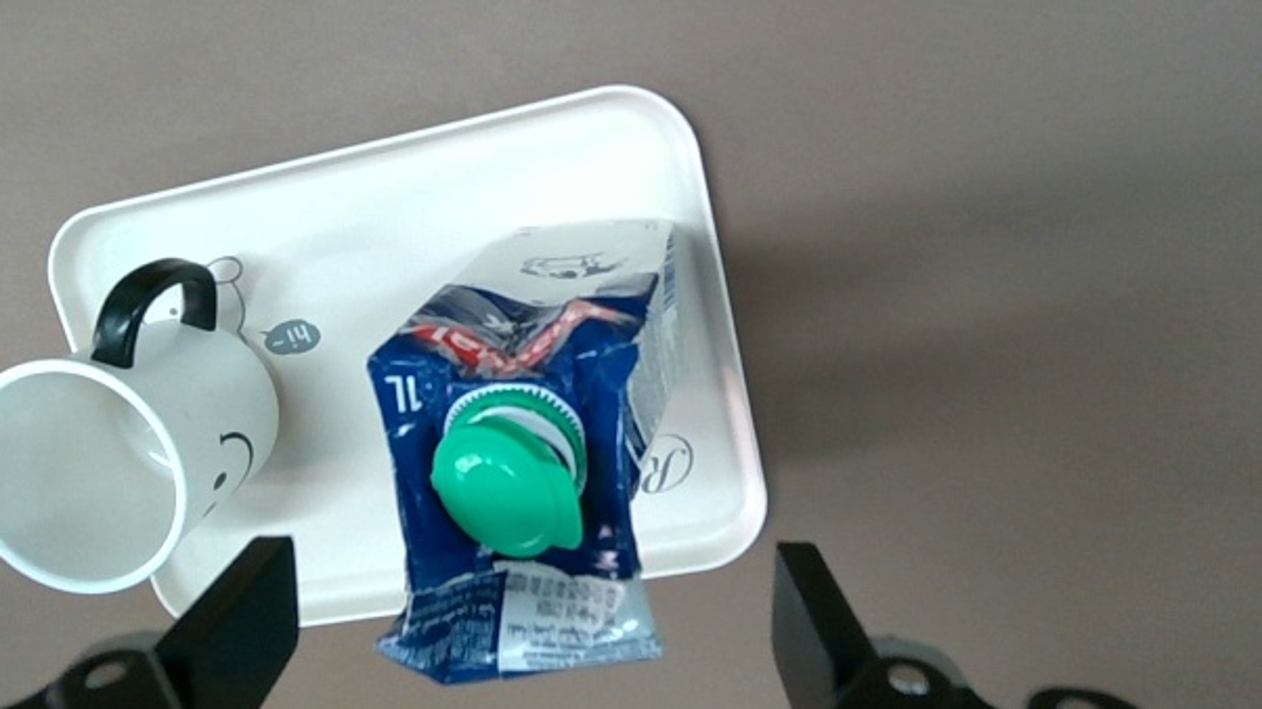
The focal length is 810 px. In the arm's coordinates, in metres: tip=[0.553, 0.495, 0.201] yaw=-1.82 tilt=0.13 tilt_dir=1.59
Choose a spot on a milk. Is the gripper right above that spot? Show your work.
Milk: at (525, 475)
Going straight down, the gripper lands at: (544, 561)
Offset right in the image: about -0.003 m
Offset up in the image: about 0.020 m
Image right, in the arm's axes = (cos(yaw), sin(yaw)) = (cos(-1.82), sin(-1.82)) = (-0.247, -0.969)
Image up, in the arm's axes = (-sin(yaw), cos(yaw)) = (0.969, -0.247)
Move = offset right * image right + offset up * image up = -0.003 * (-0.247, -0.969) + 0.020 * (0.969, -0.247) = (0.020, -0.002) m
New position = tip + move = (0.553, 0.495) + (0.020, -0.002) = (0.573, 0.493) m
Length of the move = sqrt(0.020^2 + (-0.002)^2) = 0.02010 m
Lined up (within 0.02 m)? 0.02010 >= 0.02, so no
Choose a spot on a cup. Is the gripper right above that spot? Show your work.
Cup: at (99, 464)
Going straight down, the gripper lands at: (544, 561)
Offset right in the image: about -0.221 m
Offset up in the image: about -0.048 m (measured in the arm's xy plane; from this camera angle, the point appears above the landing spot)
Image right, in the arm's axes = (cos(yaw), sin(yaw)) = (cos(-1.82), sin(-1.82)) = (-0.247, -0.969)
Image up, in the arm's axes = (-sin(yaw), cos(yaw)) = (0.969, -0.247)
Move = offset right * image right + offset up * image up = -0.221 * (-0.247, -0.969) + (-0.048) * (0.969, -0.247) = (0.008, 0.226) m
New position = tip + move = (0.553, 0.495) + (0.008, 0.226) = (0.561, 0.721) m
Length of the move = sqrt(0.008^2 + 0.226^2) = 0.226 m
Lined up (within 0.02 m)? 0.226 >= 0.02, so no
